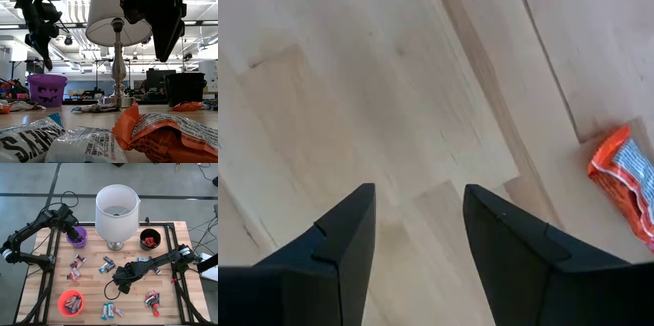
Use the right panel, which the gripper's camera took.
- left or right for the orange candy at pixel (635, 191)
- right
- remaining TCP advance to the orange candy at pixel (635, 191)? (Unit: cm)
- 8.3cm
